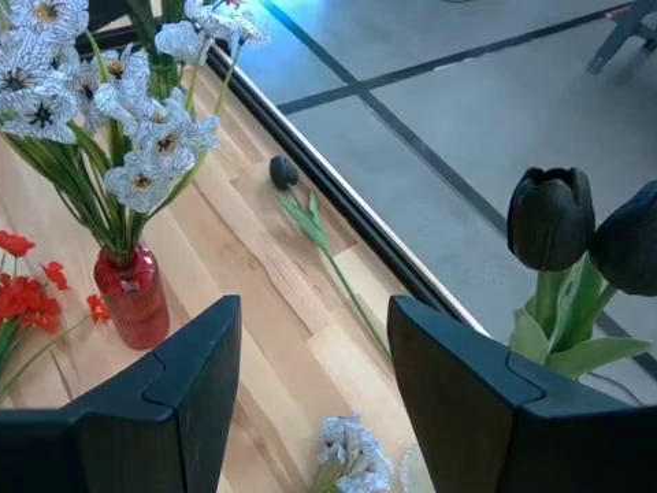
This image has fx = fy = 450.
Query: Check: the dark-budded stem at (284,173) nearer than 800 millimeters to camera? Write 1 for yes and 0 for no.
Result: 1
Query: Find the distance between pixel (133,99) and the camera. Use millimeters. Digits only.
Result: 202
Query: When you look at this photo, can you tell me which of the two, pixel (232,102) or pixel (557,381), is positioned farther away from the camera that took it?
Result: pixel (232,102)
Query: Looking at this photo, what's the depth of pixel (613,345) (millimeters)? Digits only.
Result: 224
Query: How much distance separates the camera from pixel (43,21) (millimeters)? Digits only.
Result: 175
